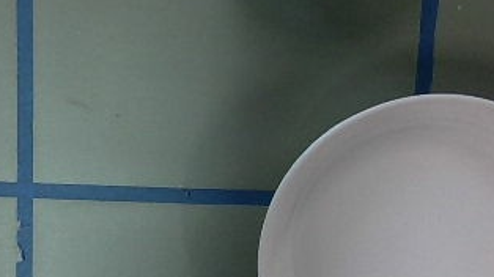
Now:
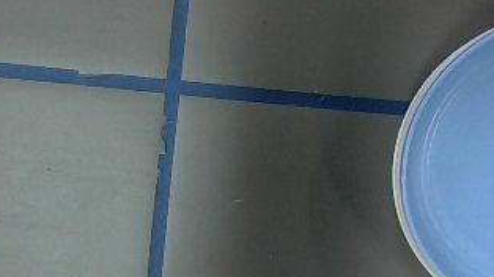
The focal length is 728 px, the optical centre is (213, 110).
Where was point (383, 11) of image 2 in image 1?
[244, 95]
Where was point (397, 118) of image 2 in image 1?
[265, 211]
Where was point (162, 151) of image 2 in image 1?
[20, 259]
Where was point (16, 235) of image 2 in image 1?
out of view
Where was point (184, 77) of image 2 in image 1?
[36, 179]
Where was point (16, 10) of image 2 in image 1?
out of view
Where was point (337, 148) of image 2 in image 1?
[207, 244]
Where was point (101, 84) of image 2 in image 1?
out of view
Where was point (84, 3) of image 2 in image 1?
out of view
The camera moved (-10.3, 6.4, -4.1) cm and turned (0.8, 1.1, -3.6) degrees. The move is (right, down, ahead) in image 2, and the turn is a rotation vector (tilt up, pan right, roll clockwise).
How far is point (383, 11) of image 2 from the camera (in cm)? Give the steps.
Match in image 1: (244, 95)
Lens distortion: small
Without the rotation = (244, 95) rotated by (-0.8, -1.1, 3.6) degrees = (231, 107)
Shift in x = 231 − 383 = -152 px
Pixels from centre = 231 − 213 = 18 px
Depth = (focal length × move right − pixels from centre × move ahead) / shift = (728 × (-10.3) − 18 × (-4.1)) / (-152) = (-7498.4 − (-73.8)) / (-152) = -7424.6 / (-152) = 48.8 cm
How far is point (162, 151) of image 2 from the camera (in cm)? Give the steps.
Match in image 1: (20, 259)
Lens distortion: small
Without the rotation = (20, 259) rotated by (-0.8, -1.1, 3.6) degrees = (-5, 257)
Shift in x = -5 − 162 = -167 px
Pixels from centre = -5 − 213 = -218 px
Depth = (focal length × move right − pixels from centre × move ahead) / shift = (728 × (-10.3) − (-218) × (-4.1)) / (-167) = (-7498.4 − 893.8) / (-167) = -8392.2 / (-167) = 50.3 cm
